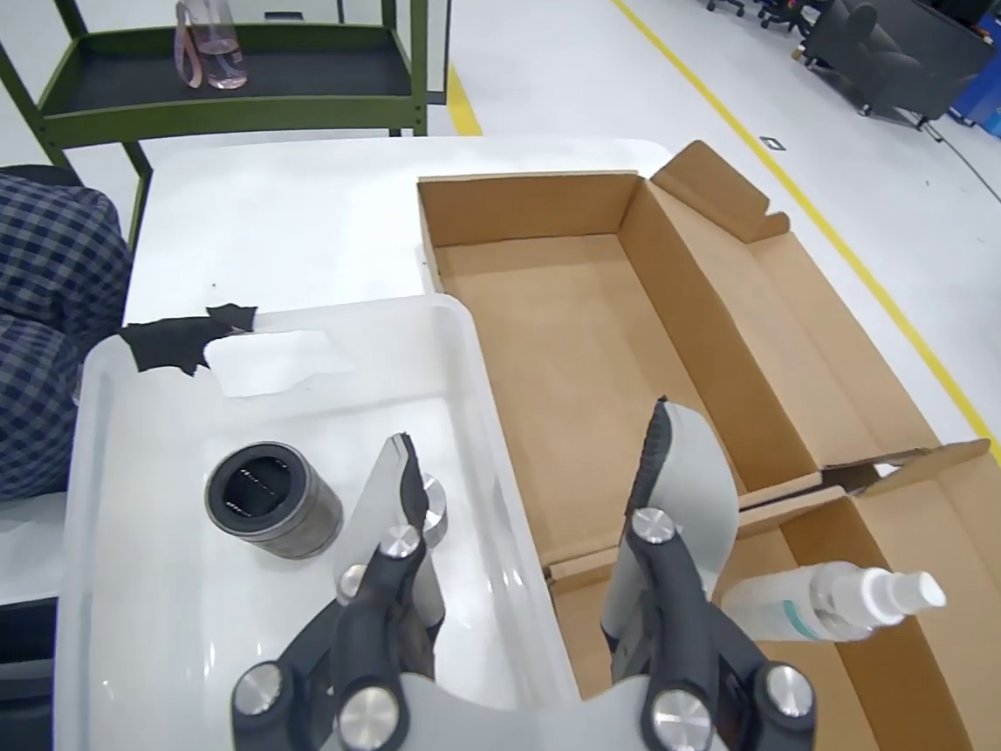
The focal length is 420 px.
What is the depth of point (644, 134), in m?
1.782
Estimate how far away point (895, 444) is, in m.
0.408
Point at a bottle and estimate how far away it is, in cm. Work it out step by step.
Pixel: (839, 602)
Edge pixels: (833, 562), (833, 640)
Size in pixels = 640 - 562 = 78 px
Actual size ≈ 4.0 cm
Depth = focal length * actual size / size in pixels = 420 * 4.0 / 78 = 21.5 cm
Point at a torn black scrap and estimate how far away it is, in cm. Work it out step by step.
Pixel: (164, 343)
Edge pixels: (133, 356), (252, 330)
Size in pixels = sqrt((252 - 133)^2 + (356 - 330)^2) = 122 px
Actual size ≈ 6.4 cm
Depth = focal length * actual size / size in pixels = 420 * 6.4 / 122 = 22.0 cm
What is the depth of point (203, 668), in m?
0.229
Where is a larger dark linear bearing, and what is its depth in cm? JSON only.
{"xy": [265, 497], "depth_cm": 25.2}
